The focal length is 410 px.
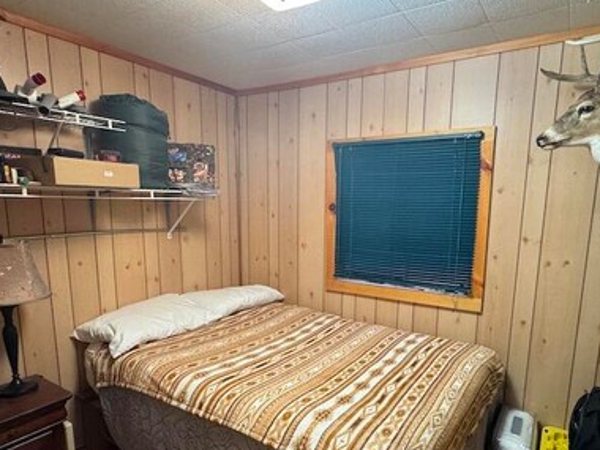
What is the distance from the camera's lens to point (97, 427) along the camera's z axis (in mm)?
2228

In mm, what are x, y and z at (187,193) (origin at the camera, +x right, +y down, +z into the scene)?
(-689, -171, 2558)

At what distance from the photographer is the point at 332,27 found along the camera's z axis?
206cm

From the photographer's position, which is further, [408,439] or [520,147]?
[520,147]

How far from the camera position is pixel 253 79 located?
2.89 m

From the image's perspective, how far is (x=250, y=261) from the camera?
10.7ft

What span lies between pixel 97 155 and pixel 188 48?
0.77 meters

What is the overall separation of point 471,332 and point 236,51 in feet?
6.82

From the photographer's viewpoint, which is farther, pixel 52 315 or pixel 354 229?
pixel 354 229

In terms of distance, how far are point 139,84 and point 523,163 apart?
2.22 m

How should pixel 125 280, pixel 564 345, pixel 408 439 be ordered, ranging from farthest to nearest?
pixel 125 280 > pixel 564 345 > pixel 408 439

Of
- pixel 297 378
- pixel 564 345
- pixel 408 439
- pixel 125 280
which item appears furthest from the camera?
pixel 125 280

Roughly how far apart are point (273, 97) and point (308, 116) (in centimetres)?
33

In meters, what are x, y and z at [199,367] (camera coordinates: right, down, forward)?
(-0.44, 0.64, 1.74)

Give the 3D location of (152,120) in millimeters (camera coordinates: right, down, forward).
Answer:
(-800, -544, 2322)

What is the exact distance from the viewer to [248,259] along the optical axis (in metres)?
3.26

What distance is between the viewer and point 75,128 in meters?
2.26

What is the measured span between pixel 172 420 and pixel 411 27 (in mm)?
2101

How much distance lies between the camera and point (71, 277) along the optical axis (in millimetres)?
2213

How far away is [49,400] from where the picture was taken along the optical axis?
67.9 inches

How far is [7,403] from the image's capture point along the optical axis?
1.69 meters

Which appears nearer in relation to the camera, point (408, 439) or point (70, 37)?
point (408, 439)

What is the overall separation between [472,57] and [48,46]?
2.16 metres
